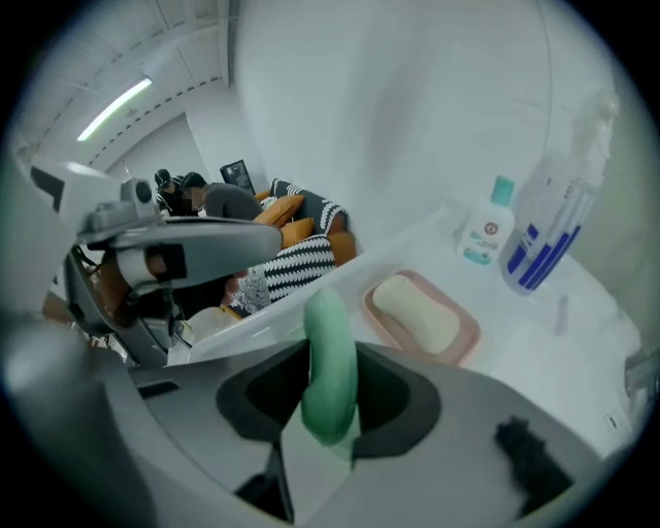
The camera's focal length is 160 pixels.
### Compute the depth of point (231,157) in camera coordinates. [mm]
2319

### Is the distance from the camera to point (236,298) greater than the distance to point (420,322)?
yes

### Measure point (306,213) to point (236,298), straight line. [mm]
581

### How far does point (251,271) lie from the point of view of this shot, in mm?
582

